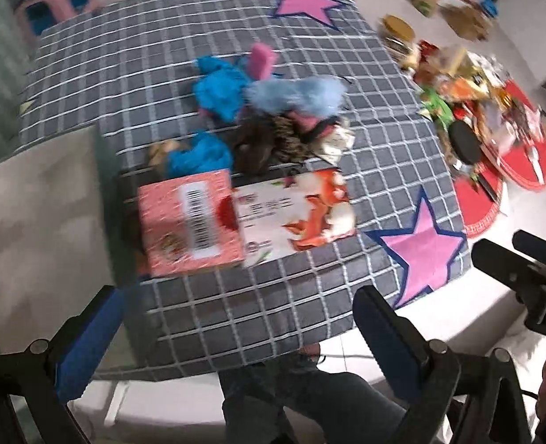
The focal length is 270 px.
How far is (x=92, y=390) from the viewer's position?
674mm

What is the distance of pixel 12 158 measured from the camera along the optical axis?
0.223 m

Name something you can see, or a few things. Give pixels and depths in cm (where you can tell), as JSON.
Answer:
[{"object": "grey checked cloth", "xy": [310, 41], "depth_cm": 45.7}, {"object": "pink stool", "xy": [54, 4]}, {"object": "pale block", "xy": [40, 227]}, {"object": "open pink carton", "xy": [191, 223], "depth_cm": 21.4}]

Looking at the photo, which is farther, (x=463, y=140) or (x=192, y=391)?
(x=192, y=391)

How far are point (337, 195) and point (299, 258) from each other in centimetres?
9.9

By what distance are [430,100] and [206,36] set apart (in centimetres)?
58.3

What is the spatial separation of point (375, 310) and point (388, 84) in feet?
1.730

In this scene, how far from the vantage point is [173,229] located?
8.29 inches

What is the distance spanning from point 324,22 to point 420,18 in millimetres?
1906

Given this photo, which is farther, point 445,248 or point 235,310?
point 445,248

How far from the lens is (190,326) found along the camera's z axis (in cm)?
31.0

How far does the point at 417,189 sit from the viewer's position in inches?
16.88

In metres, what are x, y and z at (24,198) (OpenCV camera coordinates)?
(-0.290, -0.024, 0.221)

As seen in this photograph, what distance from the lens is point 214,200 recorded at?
22.1cm

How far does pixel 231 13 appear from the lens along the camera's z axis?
441 millimetres

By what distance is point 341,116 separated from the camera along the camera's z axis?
0.427 metres

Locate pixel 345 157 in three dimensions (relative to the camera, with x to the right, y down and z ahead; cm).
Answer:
(11.6, -10.0, 41.1)

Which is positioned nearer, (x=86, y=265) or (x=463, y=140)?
(x=86, y=265)
